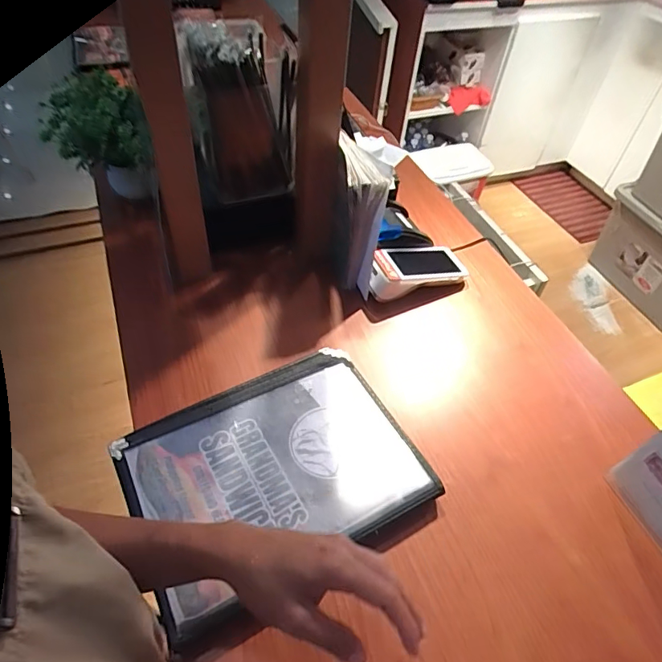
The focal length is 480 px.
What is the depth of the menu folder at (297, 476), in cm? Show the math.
Opposite edges: (161, 616), (429, 463)
Real span ≈ 36.2 cm
Span in the image = √((429 − 161)² + (616 − 463)²) = 309 px
Distance = focal length × real span ÷ span in the image = 480 × 36.2 ÷ 309 = 56.2 cm
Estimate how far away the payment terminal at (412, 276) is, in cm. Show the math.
Opposite edges: (369, 278), (468, 273)
Real span ≈ 16.0 cm
Span in the image = √((468 − 369)² + (278 − 273)²) = 99 px
Distance = focal length × real span ÷ span in the image = 480 × 16.0 ÷ 99 = 77.6 cm
